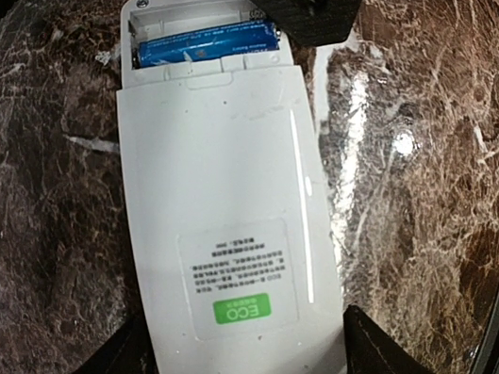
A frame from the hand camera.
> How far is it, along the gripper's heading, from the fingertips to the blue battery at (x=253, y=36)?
Roughly 3.5 cm ahead of the tips.
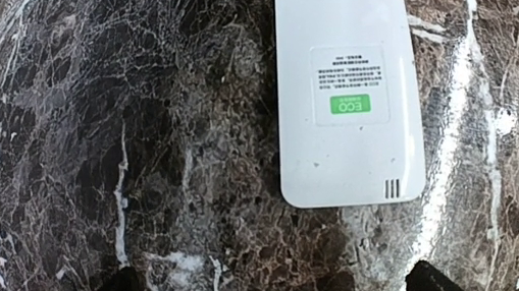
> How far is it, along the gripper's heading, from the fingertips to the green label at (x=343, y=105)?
Roughly 5.3 cm ahead of the tips.
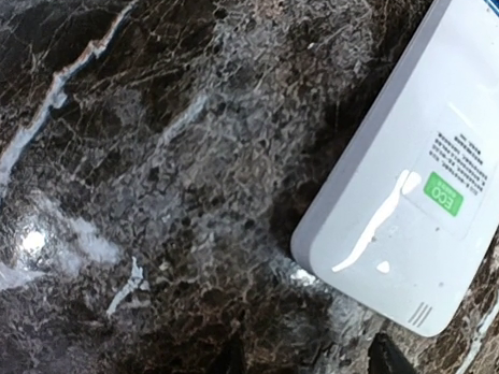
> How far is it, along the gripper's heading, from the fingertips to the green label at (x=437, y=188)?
Roughly 2.3 cm ahead of the tips.
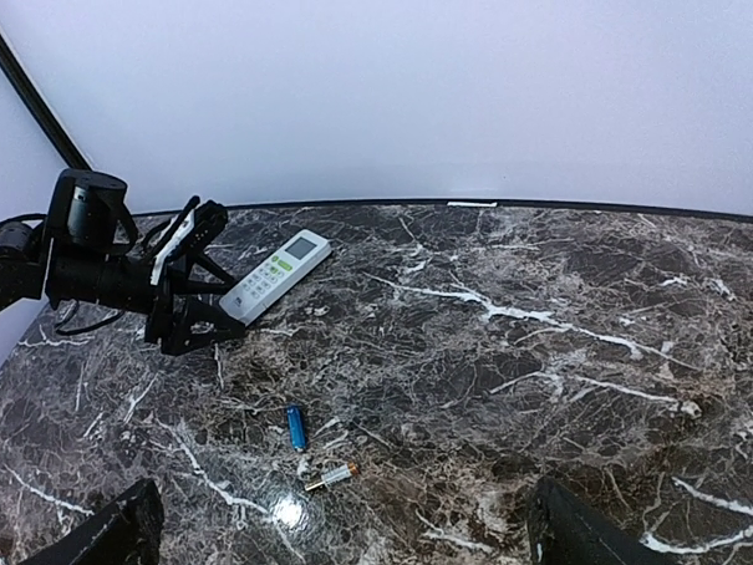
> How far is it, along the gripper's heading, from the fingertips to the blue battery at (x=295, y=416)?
Roughly 20.6 cm ahead of the tips.
